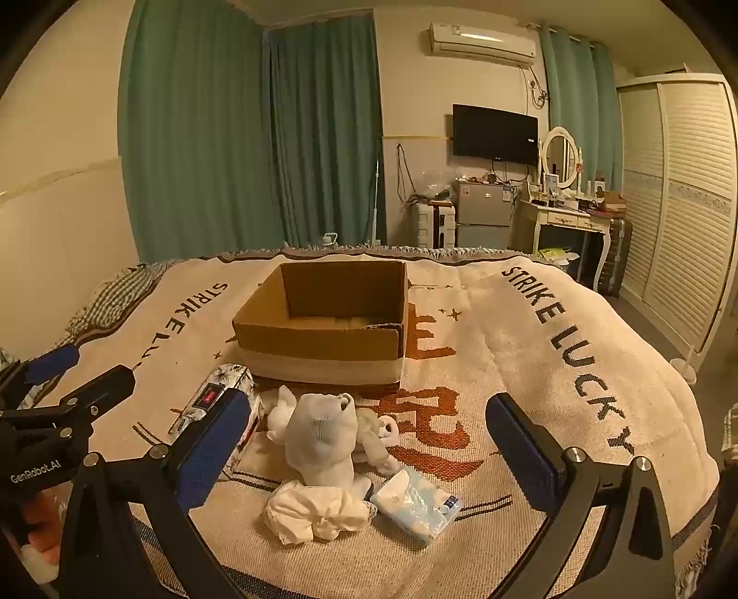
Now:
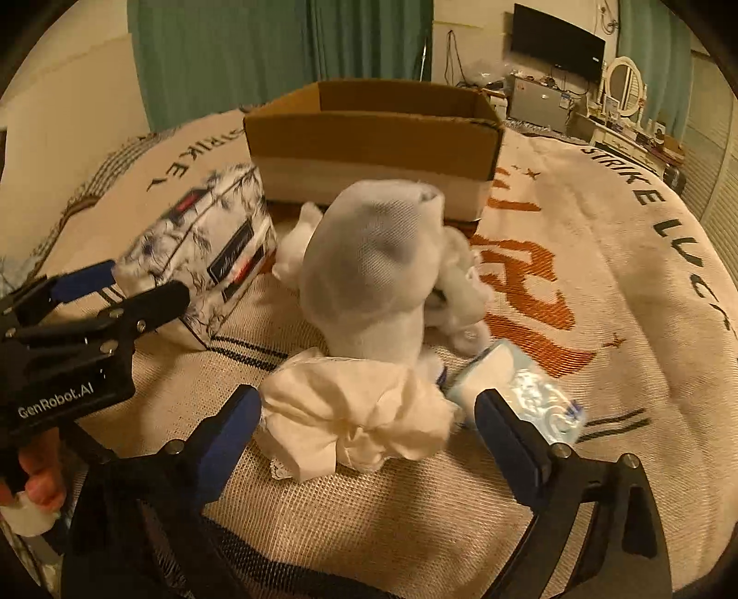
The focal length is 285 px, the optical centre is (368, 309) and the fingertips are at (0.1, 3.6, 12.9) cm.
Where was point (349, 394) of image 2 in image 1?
[315, 503]
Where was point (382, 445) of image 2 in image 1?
[335, 525]
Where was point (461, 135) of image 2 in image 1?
[374, 337]
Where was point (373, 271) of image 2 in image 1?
[319, 449]
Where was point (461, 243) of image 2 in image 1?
[371, 418]
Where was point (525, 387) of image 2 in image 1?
[415, 492]
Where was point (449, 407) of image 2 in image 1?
[366, 506]
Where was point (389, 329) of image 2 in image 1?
[331, 472]
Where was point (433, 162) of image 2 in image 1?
[360, 355]
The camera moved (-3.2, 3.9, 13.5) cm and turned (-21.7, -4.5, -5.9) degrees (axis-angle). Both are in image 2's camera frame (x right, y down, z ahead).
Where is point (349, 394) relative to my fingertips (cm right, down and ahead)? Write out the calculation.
In image 1: (315, 503)
Lens distortion: too large to triangulate
Depth by eye ≈ 10.7 cm
Right of the camera = (x - centre x) · depth / focal length = (349 - 368) · 10.7 / 285 = -0.7 cm
Down from the camera = (y - centre y) · depth / focal length = (394 - 309) · 10.7 / 285 = 3.2 cm
From the fingertips = (right, down, depth) - fingertips = (-0.7, 3.2, 10.7) - (0.1, 3.6, 12.9) = (-0.8, -0.4, -2.2) cm
Is that point where the fingertips would close? yes
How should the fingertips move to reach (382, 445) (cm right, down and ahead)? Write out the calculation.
In image 1: (335, 525)
Lens distortion: too large to triangulate
Depth by eye ≈ 11.1 cm
Right of the camera ≈ 0.6 cm
Down from the camera ≈ 5.8 cm
From the fingertips = (right, down, depth) - fingertips = (0.6, 5.8, 11.1) - (0.1, 3.6, 12.9) = (0.5, 2.2, -1.8) cm
Is that point where the fingertips would close? maybe
